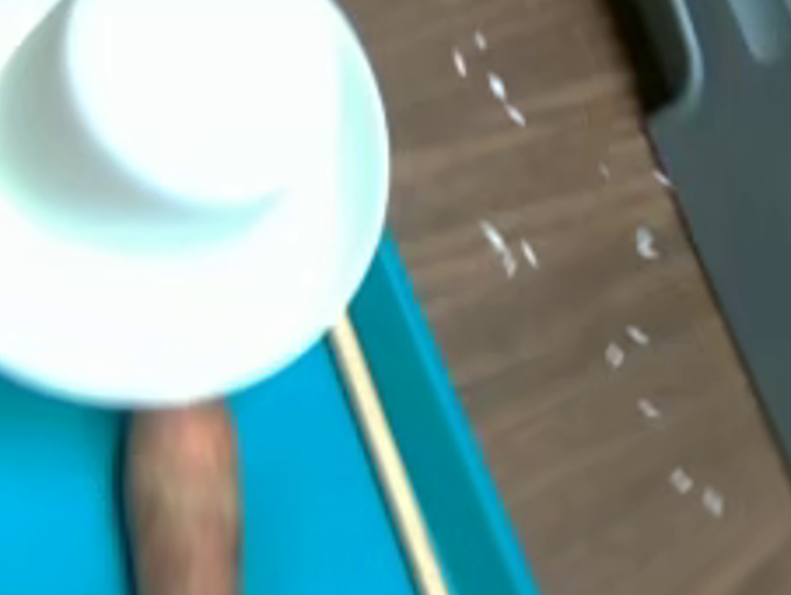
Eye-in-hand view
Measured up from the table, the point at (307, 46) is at 9 cm.
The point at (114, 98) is 9 cm above the table.
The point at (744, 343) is 0 cm above the table.
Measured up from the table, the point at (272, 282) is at 5 cm.
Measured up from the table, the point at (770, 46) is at 6 cm.
